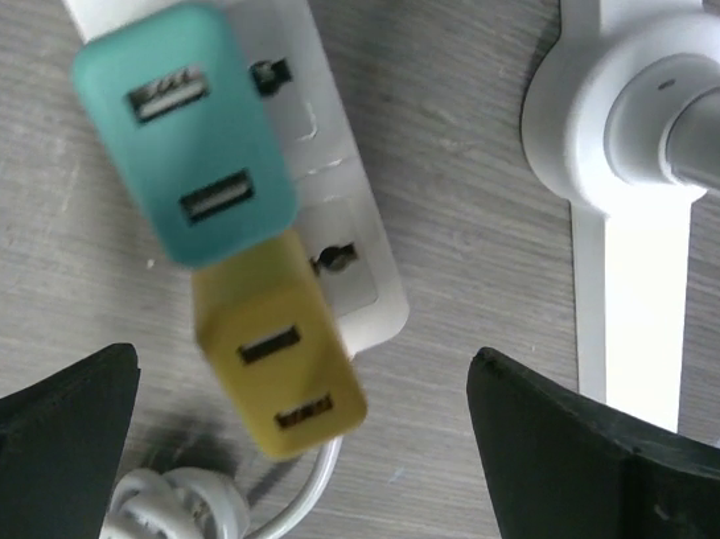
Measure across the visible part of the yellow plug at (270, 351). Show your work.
True span ≈ 2.5 cm
Edge pixels: (216, 375), (333, 325)
Apparent span = √((333 − 216)² + (375 − 325)²) = 127 px
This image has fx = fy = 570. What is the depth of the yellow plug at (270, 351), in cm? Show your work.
Distance from the camera = focal length × true span ÷ apparent span = 570 × 2.5 ÷ 127 = 11.2 cm
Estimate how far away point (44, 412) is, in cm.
9.8
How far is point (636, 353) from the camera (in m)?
0.200
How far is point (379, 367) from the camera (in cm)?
20.8
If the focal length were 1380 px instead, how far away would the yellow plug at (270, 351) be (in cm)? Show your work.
Distance from the camera = focal length × true span ÷ apparent span = 1380 × 2.5 ÷ 127 = 27.2 cm
